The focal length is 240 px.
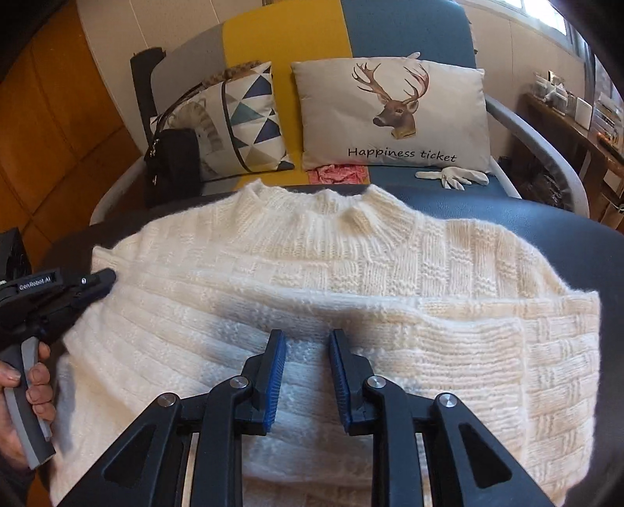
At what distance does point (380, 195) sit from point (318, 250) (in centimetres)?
6.7

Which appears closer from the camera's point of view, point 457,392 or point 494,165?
point 457,392

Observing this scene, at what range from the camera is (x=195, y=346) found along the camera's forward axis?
121mm

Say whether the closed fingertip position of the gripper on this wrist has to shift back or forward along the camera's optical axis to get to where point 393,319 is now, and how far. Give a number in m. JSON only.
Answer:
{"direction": "back", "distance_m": 0.021}

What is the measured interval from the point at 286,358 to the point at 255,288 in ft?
0.154

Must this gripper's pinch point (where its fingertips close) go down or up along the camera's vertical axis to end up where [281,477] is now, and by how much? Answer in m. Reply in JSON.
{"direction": "down", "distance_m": 0.053}

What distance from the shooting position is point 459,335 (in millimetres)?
96

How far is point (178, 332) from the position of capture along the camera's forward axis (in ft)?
0.423

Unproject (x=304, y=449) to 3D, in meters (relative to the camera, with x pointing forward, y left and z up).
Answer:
(0.083, 0.001, -0.075)

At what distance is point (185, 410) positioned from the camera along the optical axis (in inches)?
2.49

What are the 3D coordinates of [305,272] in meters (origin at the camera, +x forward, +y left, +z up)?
(0.153, 0.001, 0.000)

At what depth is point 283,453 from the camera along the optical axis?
0.083m

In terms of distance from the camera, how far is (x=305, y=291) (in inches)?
5.26

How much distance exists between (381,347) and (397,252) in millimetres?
70

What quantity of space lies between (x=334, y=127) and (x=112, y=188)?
71.4cm

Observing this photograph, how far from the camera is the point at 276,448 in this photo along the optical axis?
0.084m

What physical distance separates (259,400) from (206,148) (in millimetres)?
711

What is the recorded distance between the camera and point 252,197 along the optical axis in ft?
0.646

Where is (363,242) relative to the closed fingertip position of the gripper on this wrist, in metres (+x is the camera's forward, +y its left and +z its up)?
(0.029, -0.037, 0.057)

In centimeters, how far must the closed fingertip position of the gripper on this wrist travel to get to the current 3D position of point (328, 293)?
2.8

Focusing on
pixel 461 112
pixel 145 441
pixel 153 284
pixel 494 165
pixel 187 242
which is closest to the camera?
pixel 145 441

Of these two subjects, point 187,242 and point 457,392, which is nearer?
point 457,392

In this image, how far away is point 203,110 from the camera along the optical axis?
51.4 centimetres

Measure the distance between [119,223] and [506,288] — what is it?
20.23 inches

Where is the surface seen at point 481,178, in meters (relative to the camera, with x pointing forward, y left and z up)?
(0.437, -0.424, 0.230)

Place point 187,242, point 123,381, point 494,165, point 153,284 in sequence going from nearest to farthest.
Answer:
point 123,381
point 153,284
point 187,242
point 494,165

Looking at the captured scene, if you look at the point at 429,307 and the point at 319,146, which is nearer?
the point at 429,307
